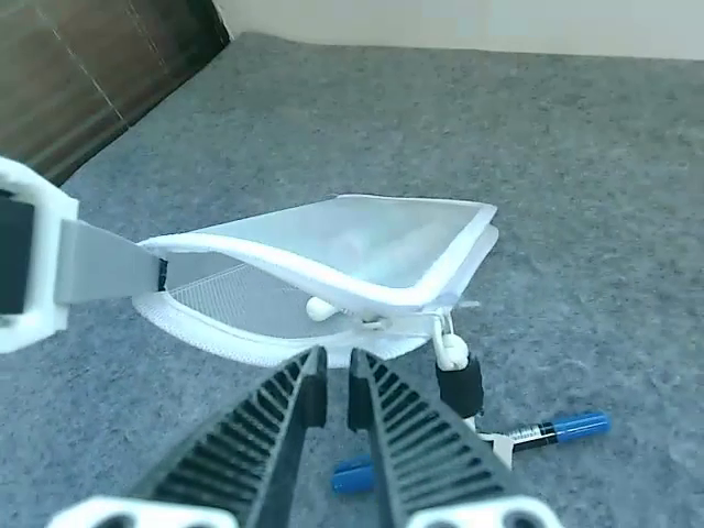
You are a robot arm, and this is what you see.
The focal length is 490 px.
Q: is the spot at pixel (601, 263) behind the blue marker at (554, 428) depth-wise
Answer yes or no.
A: Yes.
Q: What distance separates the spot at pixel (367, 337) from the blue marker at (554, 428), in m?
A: ~0.124m.
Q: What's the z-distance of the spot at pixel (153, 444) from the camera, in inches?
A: ~12.5in.
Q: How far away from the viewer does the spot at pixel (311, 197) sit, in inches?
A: ~16.6in.
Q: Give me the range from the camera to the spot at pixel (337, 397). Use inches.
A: ~11.6in.
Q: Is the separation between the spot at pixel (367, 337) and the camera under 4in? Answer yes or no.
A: No.
